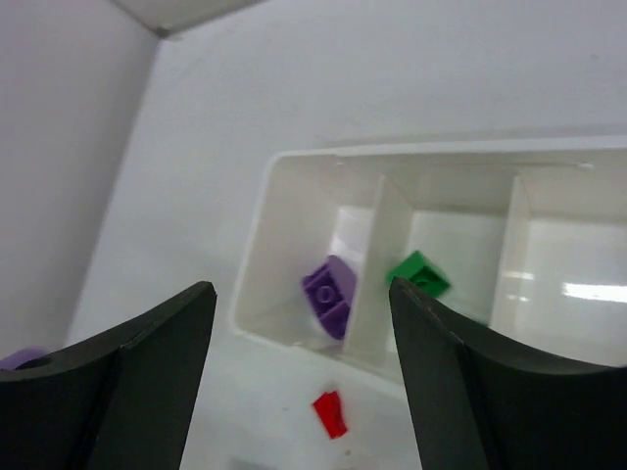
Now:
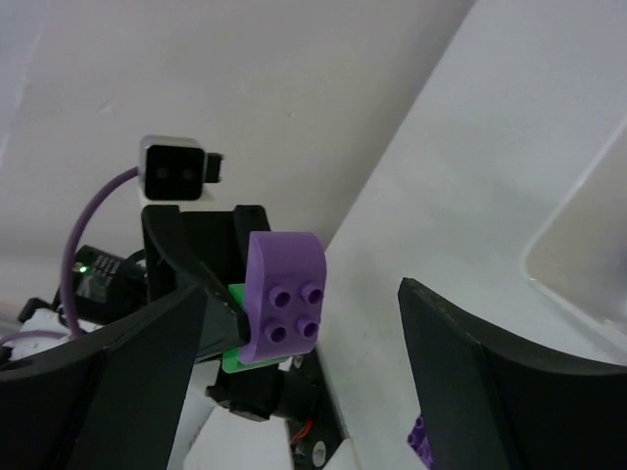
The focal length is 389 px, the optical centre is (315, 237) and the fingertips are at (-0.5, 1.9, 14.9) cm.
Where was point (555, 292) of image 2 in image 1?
[261, 335]
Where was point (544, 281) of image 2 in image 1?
[252, 330]
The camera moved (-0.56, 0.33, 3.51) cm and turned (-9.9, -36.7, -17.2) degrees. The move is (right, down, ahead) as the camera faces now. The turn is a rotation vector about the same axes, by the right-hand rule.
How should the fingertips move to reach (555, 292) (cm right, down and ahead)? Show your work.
Same point in image 1: (261, 335)
Lens distortion: too large to triangulate
Depth ≈ 21.6 cm
Right of the camera ≈ 13.6 cm
Down from the camera ≈ 3.1 cm
From the fingertips = (right, down, depth) − fingertips = (13.6, 3.1, 21.6) − (-0.5, 1.9, 14.9) = (14.1, 1.2, 6.7) cm
Would closing now pinch that exact spot? no
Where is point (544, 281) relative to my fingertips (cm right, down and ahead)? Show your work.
Same point in image 1: (252, 330)
Lens distortion: too large to triangulate
Depth ≈ 22.9 cm
Right of the camera ≈ 13.7 cm
Down from the camera ≈ 2.6 cm
From the fingertips = (right, down, depth) − fingertips = (13.7, 2.6, 22.9) − (-0.5, 1.9, 14.9) = (14.2, 0.7, 8.0) cm
Would closing now pinch that exact spot? no
